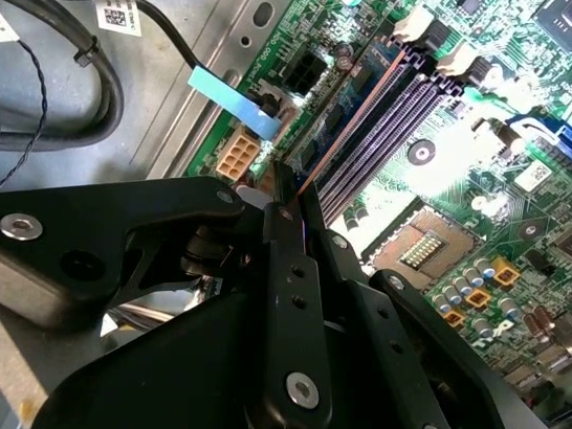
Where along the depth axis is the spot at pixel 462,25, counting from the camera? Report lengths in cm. 15.1 cm
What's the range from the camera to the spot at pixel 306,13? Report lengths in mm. 145 mm
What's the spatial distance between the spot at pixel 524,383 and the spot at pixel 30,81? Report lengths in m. 0.317 m
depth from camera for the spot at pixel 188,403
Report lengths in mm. 61 mm
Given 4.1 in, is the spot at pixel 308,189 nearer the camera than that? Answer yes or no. No
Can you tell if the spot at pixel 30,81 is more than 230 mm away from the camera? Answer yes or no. No
